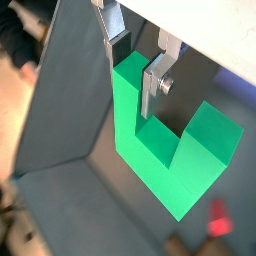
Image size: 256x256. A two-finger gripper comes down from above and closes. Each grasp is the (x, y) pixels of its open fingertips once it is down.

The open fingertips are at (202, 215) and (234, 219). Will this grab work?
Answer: Yes

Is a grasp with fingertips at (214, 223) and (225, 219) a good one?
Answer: No

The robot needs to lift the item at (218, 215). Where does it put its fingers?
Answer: [[214, 238], [223, 196]]

